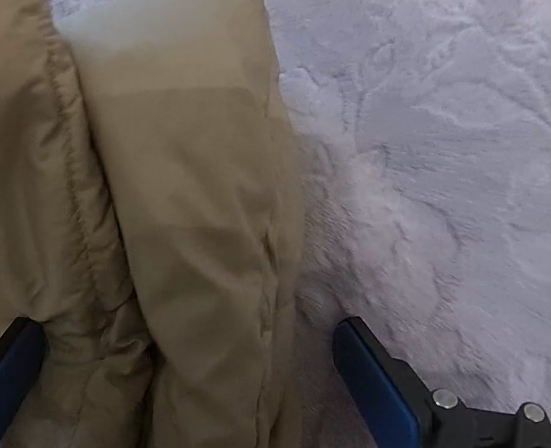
(1) What distance is pixel (122, 369) from the camera at?
Solution: ~10.1 cm.
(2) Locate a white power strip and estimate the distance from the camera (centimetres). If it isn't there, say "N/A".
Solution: N/A
(3) I want to know how far the puffy beige quilted jacket at (89, 194) is from the camera. If it isn't there, say "N/A".
Solution: ~8.6 cm.
(4) How far does pixel (153, 173) sit from pixel (97, 267)?
Solution: ~3.2 cm.
